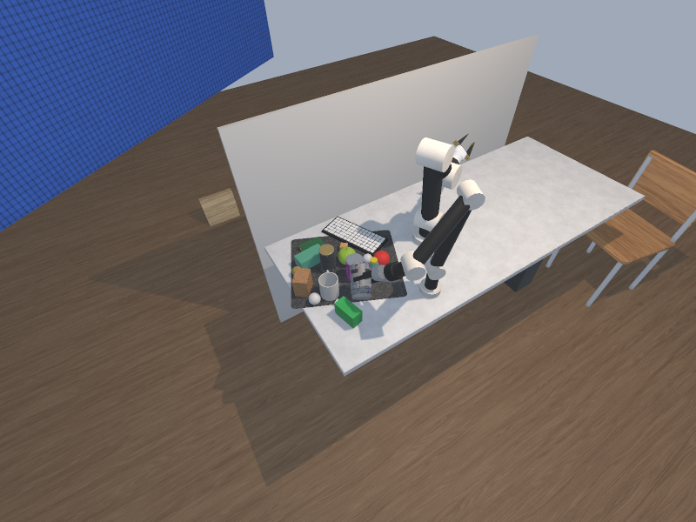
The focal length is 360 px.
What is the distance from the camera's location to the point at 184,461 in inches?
73.49

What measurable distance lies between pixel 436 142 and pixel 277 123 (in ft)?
2.200

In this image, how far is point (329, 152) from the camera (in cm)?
174.8

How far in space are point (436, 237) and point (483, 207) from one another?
0.838 meters

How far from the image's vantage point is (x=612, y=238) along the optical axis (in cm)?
218.8

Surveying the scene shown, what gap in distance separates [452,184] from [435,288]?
422mm

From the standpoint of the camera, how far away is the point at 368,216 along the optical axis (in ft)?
6.002

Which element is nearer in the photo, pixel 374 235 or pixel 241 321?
pixel 374 235

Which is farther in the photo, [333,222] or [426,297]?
[333,222]

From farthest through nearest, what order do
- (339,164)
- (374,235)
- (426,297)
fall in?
(339,164) > (374,235) > (426,297)

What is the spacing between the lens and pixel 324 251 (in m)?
1.500

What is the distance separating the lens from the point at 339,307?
137.3 cm

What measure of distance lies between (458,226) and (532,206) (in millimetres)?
858

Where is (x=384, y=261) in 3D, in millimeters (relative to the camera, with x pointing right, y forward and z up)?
(160, 1547, -2)

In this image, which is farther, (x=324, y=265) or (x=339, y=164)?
(x=339, y=164)

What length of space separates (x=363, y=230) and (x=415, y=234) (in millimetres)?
250

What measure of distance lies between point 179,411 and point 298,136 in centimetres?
165.7

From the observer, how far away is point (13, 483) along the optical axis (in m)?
1.830

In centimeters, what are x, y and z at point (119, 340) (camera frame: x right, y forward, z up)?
(-151.2, 237.4, -52.7)

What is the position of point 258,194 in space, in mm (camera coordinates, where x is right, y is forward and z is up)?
(-419, 1686, 313)

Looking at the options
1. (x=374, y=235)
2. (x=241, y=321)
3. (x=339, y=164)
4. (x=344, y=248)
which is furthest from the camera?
(x=241, y=321)

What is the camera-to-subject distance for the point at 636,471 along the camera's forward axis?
175.8 cm

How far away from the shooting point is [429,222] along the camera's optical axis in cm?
157.2
